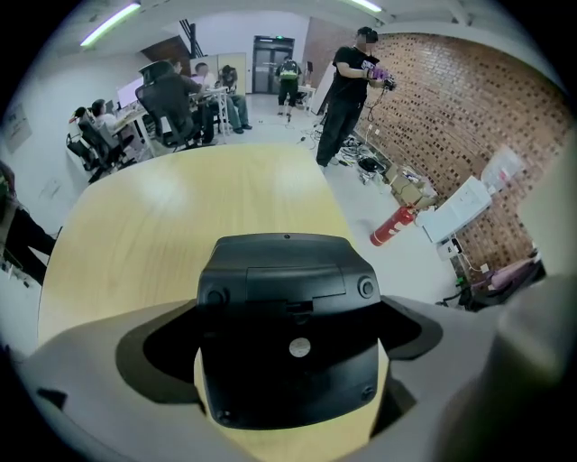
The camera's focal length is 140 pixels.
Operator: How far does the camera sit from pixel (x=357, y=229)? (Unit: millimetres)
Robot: 1149 millimetres
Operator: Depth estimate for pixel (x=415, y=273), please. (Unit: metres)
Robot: 0.968 metres
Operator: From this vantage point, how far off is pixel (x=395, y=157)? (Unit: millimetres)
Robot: 1841 millimetres
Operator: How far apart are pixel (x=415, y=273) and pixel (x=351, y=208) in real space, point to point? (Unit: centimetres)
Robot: 87.8 centimetres
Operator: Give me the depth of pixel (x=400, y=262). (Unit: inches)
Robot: 40.1 inches
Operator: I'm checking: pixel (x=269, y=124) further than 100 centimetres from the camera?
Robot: yep
